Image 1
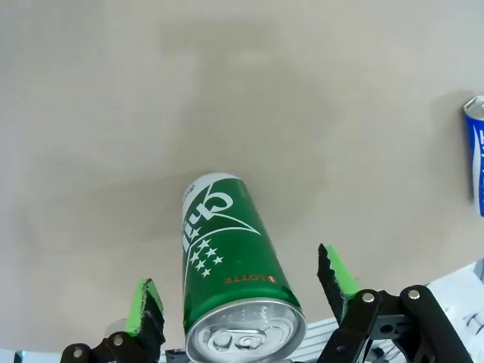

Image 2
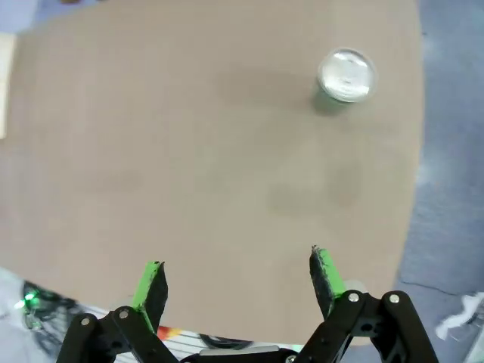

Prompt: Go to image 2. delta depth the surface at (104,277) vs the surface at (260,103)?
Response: Roughly 0.080 m farther from the camera.

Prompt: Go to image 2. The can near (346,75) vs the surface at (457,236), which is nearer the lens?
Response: The nearer one is the can near (346,75).

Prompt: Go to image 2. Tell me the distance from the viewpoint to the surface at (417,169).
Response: It's 0.352 m away.

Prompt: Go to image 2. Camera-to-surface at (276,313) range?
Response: 0.412 m.

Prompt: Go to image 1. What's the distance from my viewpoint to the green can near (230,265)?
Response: 0.126 m from the camera.

